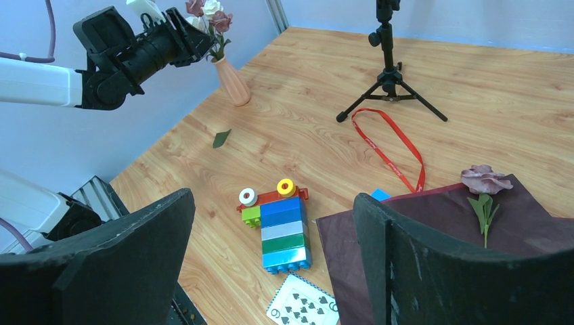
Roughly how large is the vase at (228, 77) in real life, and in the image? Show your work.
True span ≈ 12.3 cm
Edge pixels: (217, 61), (246, 103)
Apparent span = √((246 − 217)² + (103 − 61)²) = 51 px
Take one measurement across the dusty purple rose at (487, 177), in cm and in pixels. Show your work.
True span ≈ 3.7 cm
Edge pixels: (487, 165), (487, 193)
Apparent span = 193 − 165 = 28 px
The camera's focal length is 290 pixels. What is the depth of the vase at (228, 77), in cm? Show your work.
Distance = focal length × true span ÷ apparent span = 290 × 12.3 ÷ 51 = 69.9 cm
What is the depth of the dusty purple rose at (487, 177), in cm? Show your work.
Distance = focal length × true span ÷ apparent span = 290 × 3.7 ÷ 28 = 38.3 cm
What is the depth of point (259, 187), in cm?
54.2
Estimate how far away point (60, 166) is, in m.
0.703
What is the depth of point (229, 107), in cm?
75.0
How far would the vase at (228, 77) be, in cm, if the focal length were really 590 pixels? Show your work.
Distance = focal length × true span ÷ apparent span = 590 × 12.3 ÷ 51 = 142.3 cm
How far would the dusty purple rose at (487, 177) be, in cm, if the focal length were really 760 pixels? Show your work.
Distance = focal length × true span ÷ apparent span = 760 × 3.7 ÷ 28 = 100.4 cm
